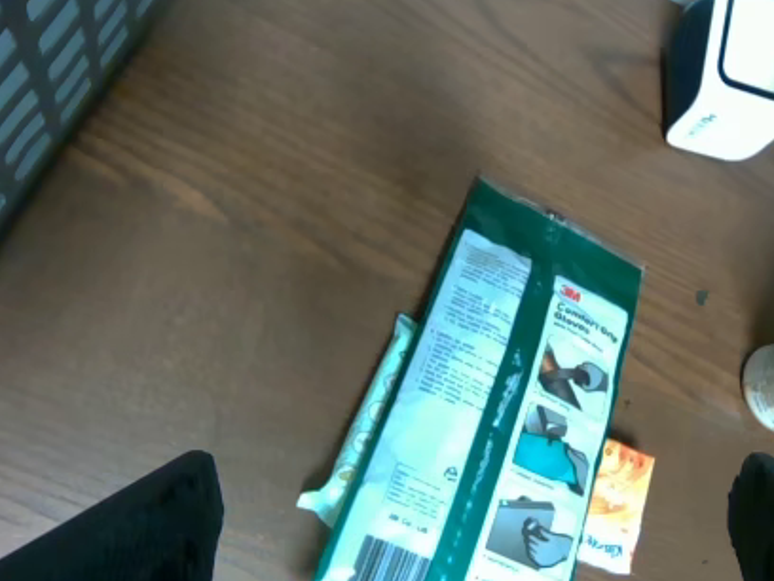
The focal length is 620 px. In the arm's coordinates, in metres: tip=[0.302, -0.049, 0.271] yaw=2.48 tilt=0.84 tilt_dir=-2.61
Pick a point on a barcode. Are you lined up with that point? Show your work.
Barcode: at (363, 572)
Spot straight below the gripper: (281, 468)
Error right in the image ≈ 0.039 m
Error up in the image ≈ -0.049 m
Image right, in the arm's axes = (cos(yaw), sin(yaw)) = (cos(2.48), sin(2.48)) = (-0.789, 0.614)
Image up, in the arm's axes = (-sin(yaw), cos(yaw)) = (-0.614, -0.789)
Move = error right · image right + error up · image up = 0.039 · (-0.789, 0.614) + (-0.049) · (-0.614, -0.789) = (-0.001, 0.063) m
Goal = tip + move = (0.302, -0.049) + (-0.001, 0.063) = (0.301, 0.014) m
Length of the move = √((-0.001)² + 0.063²) = 0.063 m
Lined up (within 0.02 m)? 0.063 ≥ 0.02, so no
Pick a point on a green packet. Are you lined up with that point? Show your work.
Green packet: at (496, 420)
Spot straight below the gripper: (281, 468)
Error right in the image ≈ 0.113 m
Error up in the image ≈ 0.027 m
Image right, in the arm's axes = (cos(yaw), sin(yaw)) = (cos(2.48), sin(2.48)) = (-0.789, 0.614)
Image up, in the arm's axes = (-sin(yaw), cos(yaw)) = (-0.614, -0.789)
Move = error right · image right + error up · image up = 0.113 · (-0.789, 0.614) + 0.027 · (-0.614, -0.789) = (-0.106, 0.048) m
Goal = tip + move = (0.302, -0.049) + (-0.106, 0.048) = (0.196, -0.001) m
Length of the move = √((-0.106)² + 0.048²) = 0.116 m
Lined up (within 0.02 m)? 0.116 ≥ 0.02, so no
